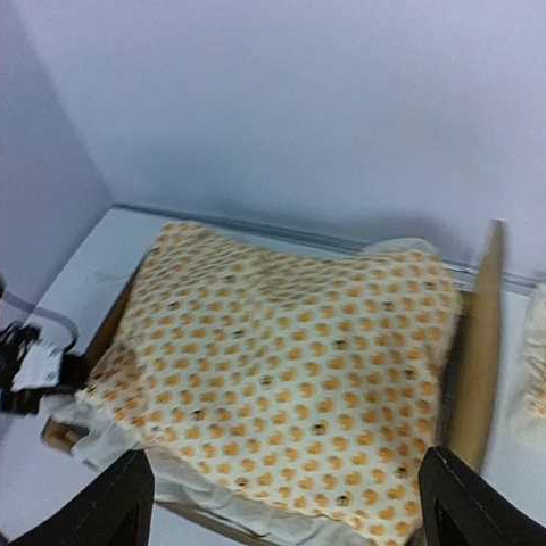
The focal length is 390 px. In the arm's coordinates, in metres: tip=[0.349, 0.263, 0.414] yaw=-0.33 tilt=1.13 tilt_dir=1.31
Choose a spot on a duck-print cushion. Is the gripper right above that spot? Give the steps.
Duck-print cushion: pixel (282, 372)
Going straight down, the gripper lands at: (335, 517)
Error right in the picture ≈ -0.043 m
Error up in the picture ≈ 0.145 m
Picture right, in the arm's axes = (cos(yaw), sin(yaw)) = (cos(-0.33), sin(-0.33)) = (0.946, -0.324)
Picture up, in the arm's axes = (-sin(yaw), cos(yaw)) = (0.324, 0.946)
Move = error right · picture right + error up · picture up = -0.043 · (0.946, -0.324) + 0.145 · (0.324, 0.946) = (0.006, 0.151) m
Goal = tip + move = (0.349, 0.263) + (0.006, 0.151) = (0.355, 0.414) m
Distance to move = √(0.006² + 0.151²) = 0.151 m
Lined up (within 0.02 m)? 0.151 ≥ 0.02, so no
